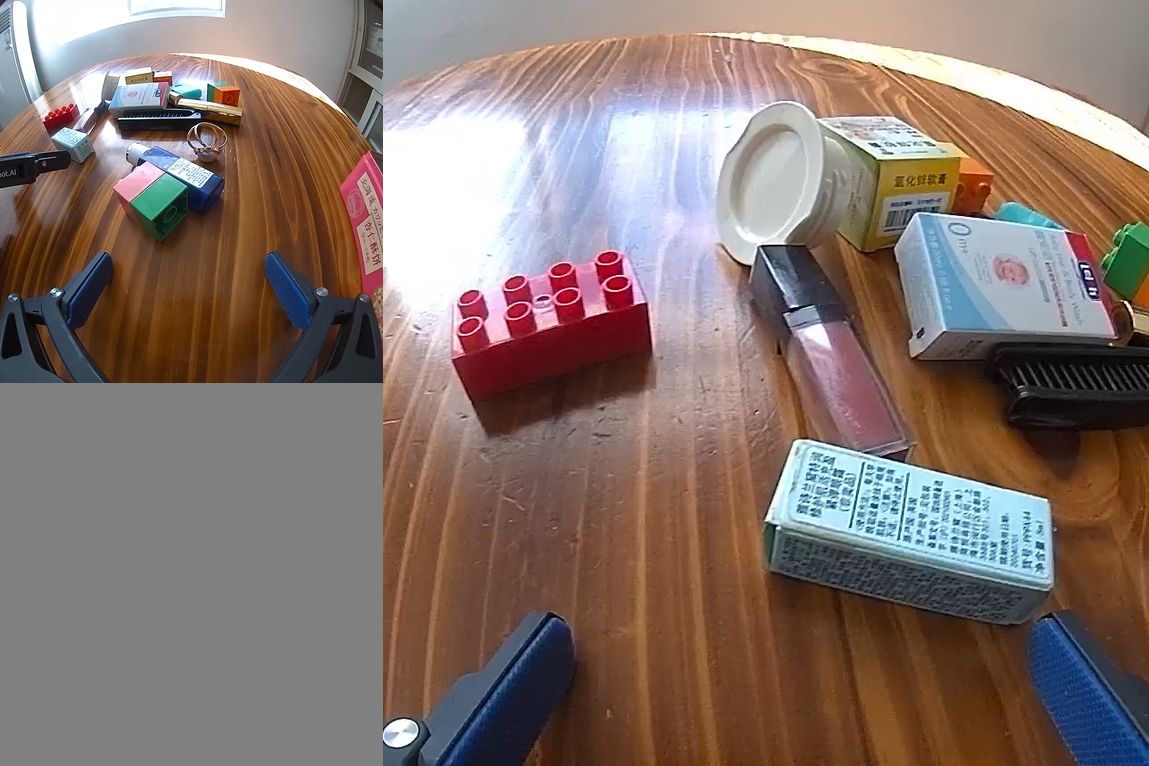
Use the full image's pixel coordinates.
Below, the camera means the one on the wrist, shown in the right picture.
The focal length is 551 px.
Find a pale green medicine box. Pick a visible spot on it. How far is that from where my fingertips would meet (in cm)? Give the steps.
Where the fingertips would meet: pixel (797, 601), depth ≈ 13.1 cm
Pale green medicine box: pixel (911, 544), depth ≈ 11.3 cm
Forward = object depth - fingertip depth = 11.3 - 13.1 = -1.8 cm
Right of the fingertips ≈ 2.4 cm
Down from the fingertips ≈ -1.7 cm
Total distance = sqrt(forward^2 + right^2 + down^2) = sqrt((-1.8)^2 + 2.4^2 + (-1.7)^2) = 3.4 cm
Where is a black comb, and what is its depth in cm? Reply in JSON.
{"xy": [1102, 389], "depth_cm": 16.8}
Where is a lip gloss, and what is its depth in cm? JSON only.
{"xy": [833, 360], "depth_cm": 14.9}
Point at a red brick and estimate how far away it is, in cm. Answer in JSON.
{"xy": [552, 321], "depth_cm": 15.0}
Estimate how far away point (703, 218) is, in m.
0.226
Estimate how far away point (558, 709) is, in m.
0.105
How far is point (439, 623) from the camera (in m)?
0.111
